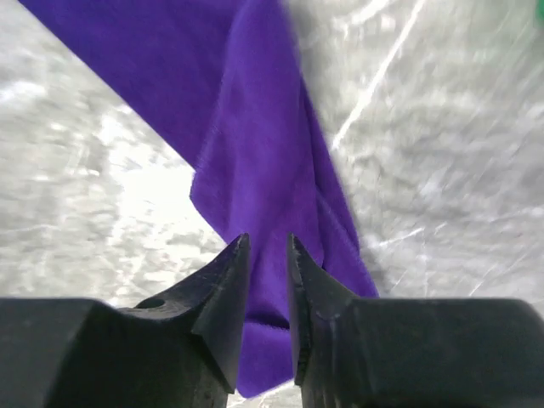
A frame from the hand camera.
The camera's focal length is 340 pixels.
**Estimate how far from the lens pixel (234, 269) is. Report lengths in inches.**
~4 in.

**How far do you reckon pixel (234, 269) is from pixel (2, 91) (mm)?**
~262 mm.

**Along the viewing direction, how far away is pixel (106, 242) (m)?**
~0.27 m.

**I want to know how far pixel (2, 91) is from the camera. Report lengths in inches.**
~10 in.

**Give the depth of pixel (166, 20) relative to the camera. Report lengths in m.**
~0.21 m.

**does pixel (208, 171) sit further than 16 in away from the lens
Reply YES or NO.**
NO.

